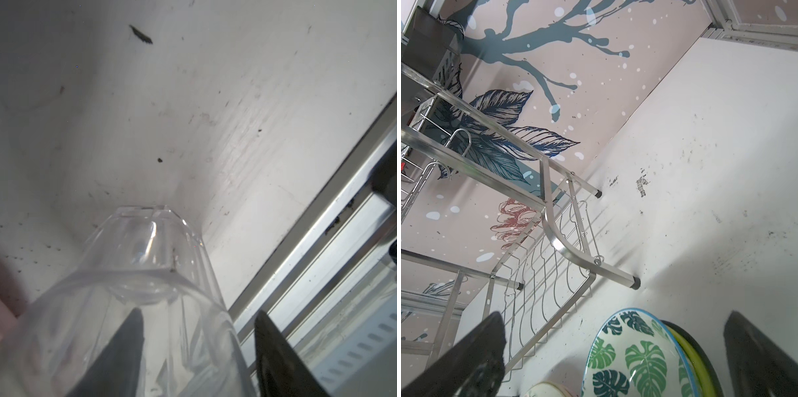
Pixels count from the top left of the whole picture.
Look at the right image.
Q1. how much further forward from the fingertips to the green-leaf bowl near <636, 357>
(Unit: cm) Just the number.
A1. 6.6

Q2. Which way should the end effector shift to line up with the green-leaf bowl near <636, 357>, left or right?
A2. right

